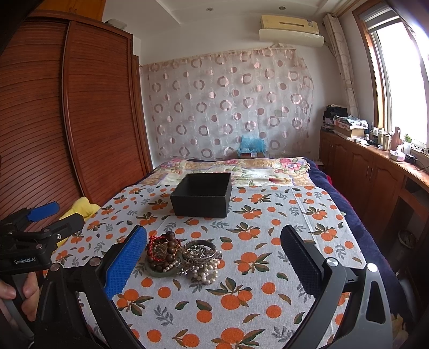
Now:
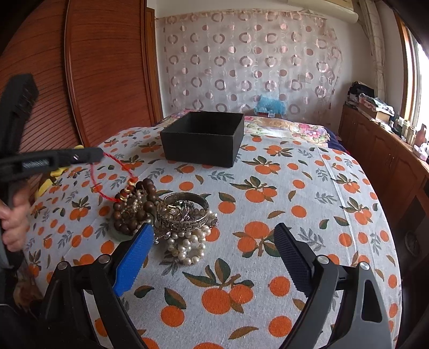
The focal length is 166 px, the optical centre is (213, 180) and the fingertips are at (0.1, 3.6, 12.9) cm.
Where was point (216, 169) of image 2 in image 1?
[215, 220]
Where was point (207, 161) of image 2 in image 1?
[207, 215]
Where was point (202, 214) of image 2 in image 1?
[211, 252]
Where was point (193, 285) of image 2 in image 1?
[214, 295]
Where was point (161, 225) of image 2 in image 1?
[185, 262]
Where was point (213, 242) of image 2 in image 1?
[222, 269]
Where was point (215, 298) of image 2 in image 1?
[229, 300]
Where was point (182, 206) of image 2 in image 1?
[197, 249]
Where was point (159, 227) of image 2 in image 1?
[184, 264]
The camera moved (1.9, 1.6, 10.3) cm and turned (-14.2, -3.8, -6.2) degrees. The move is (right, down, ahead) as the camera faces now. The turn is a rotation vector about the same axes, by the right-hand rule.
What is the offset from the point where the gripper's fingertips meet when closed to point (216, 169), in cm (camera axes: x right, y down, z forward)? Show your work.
Match in image 1: (215, 220)
Lens distortion: small
With the camera's turn undone = (215, 220) rotated by (14.2, 3.8, 6.2) degrees = (224, 179)
Parallax in y = 179 - 169 = 10 px
Pixels from centre = 179 - 180 = -1 px
Depth = (focal length × move down - pixels from centre × move ahead) / parallax = (166 × 1.6 - (-1) × 10.3) / 10 = (265.6 - (-10.3)) / 10 = 275.9 / 10 = 27.6 cm
Right of the camera = (x - centre x) × depth / focal length = (216 - 213) × 27.6 / 166 = 0.5 cm
Down from the camera = (y - centre y) × depth / focal length = (169 - 180) × 27.6 / 166 = -1.8 cm
From the fingertips = (right, down, depth) - fingertips = (0.5, -1.8, 27.6) - (0.1, 3.6, 12.9) = (0.4, -5.4, 14.7) cm
Between the fingers? no
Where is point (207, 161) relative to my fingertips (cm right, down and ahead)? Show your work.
Match in image 1: (207, 215)
Lens distortion: small
With the camera's turn undone = (207, 215) rotated by (14.2, 3.8, 6.2) degrees = (217, 173)
Parallax in y = 173 - 161 = 12 px
Pixels from centre = 173 - 180 = -7 px
Depth = (focal length × move down - pixels from centre × move ahead) / parallax = (166 × 1.6 - (-7) × 10.3) / 12 = (265.6 - (-72.1)) / 12 = 337.7 / 12 = 28.1 cm
Right of the camera = (x - centre x) × depth / focal length = (207 - 213) × 28.1 / 166 = -1.0 cm
Down from the camera = (y - centre y) × depth / focal length = (161 - 180) × 28.1 / 166 = -3.2 cm
From the fingertips = (right, down, depth) - fingertips = (-1.0, -3.2, 28.1) - (0.1, 3.6, 12.9) = (-1.1, -6.8, 15.2) cm
Between the fingers? no
